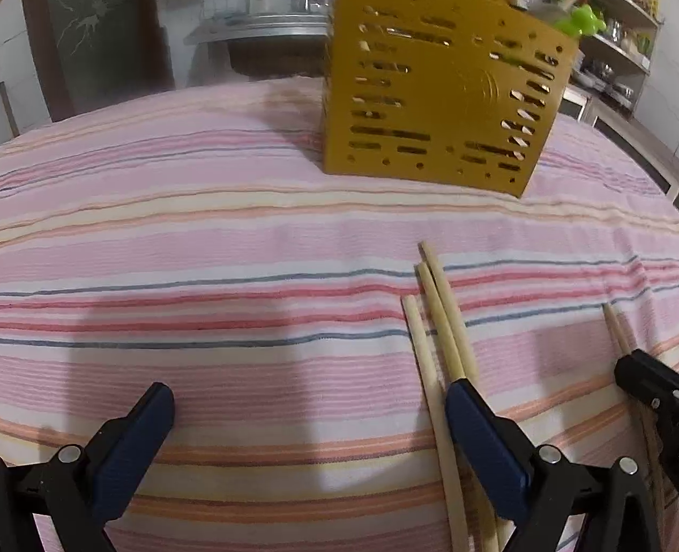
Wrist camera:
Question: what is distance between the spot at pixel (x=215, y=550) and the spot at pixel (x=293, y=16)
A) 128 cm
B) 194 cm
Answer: A)

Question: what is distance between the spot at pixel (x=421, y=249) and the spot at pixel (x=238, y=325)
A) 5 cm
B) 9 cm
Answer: B)

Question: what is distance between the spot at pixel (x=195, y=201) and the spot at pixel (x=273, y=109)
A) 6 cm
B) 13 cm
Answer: B)

